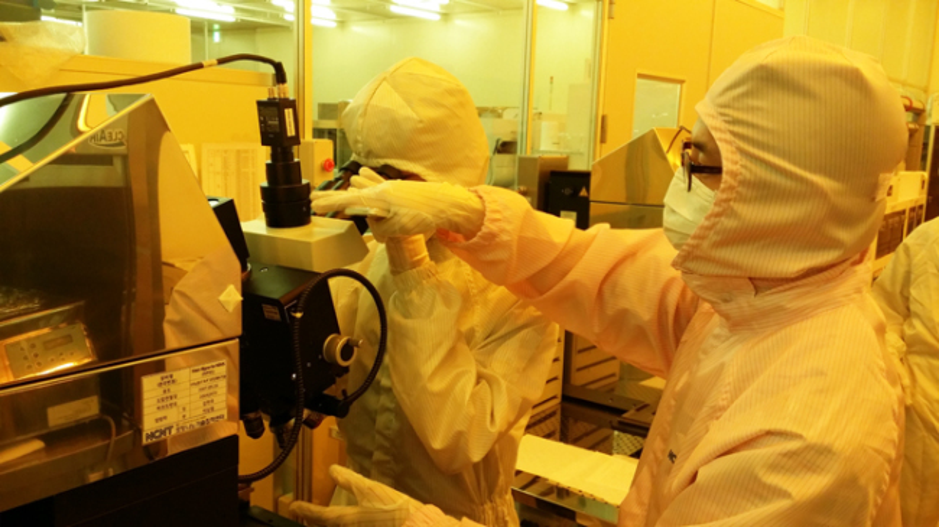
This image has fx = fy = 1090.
Question: From the camera's point of view, is the gloved hand near (406, 207) or the specification plate near (184, 400) farther away? Format: JSON
Answer: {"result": "gloved hand"}

Question: From the camera's point of view, is the point at (218, 90) or the electrical cord near (301, 366) farther away? Format: JSON
Answer: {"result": "point at (218, 90)"}

Question: From the camera's point of view, is the point at (555, 299) or the white face mask near (685, 208) farther away? Format: JSON
Answer: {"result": "point at (555, 299)"}

Question: Depth reading at the point at (753, 282) (m)? Format: JSON
Answer: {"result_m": 1.35}

Question: From the camera, how far is the point at (319, 376) (m)? Format: JSON
Answer: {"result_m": 1.33}

Question: Tell me the distance between the white face mask near (685, 208) and the gloved hand near (406, 207). Answer in m. Format: JSON
Answer: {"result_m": 0.37}

